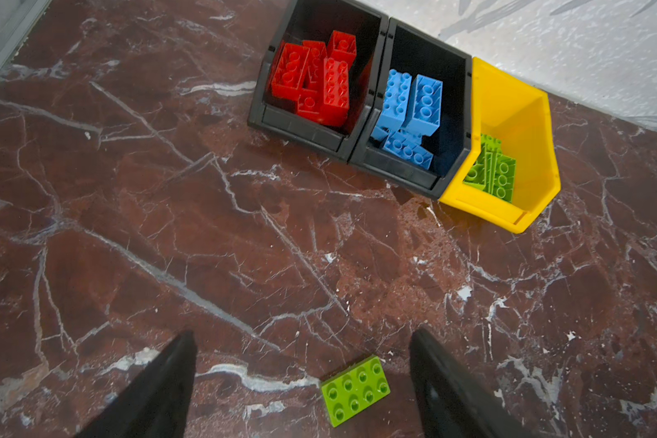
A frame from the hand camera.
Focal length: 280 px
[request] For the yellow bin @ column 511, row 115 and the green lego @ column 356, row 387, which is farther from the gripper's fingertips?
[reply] The yellow bin.
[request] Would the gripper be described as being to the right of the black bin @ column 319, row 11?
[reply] Nope.
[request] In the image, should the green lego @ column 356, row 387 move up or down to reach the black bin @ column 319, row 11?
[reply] Up.
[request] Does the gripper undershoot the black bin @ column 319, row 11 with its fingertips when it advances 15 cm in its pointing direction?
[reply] Yep.
